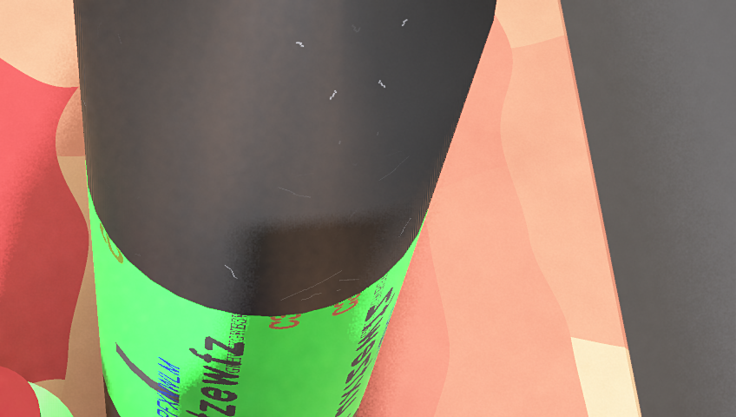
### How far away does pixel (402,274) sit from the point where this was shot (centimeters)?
35.3

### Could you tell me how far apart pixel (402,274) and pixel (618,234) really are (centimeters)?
93.6

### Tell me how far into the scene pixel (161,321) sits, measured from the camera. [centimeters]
33.8

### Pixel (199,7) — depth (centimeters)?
24.4

